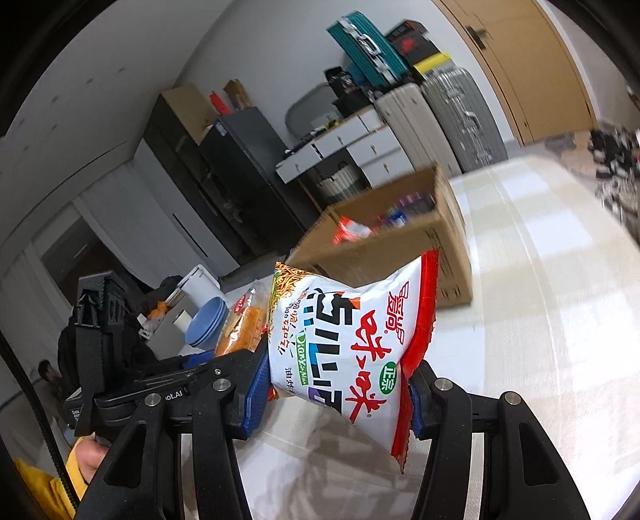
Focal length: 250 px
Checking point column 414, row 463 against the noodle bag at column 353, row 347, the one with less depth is the noodle bag at column 353, row 347.
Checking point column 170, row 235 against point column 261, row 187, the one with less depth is point column 261, row 187.
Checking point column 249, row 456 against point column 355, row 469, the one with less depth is point column 355, row 469.
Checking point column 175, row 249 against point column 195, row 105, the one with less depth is point column 195, row 105.
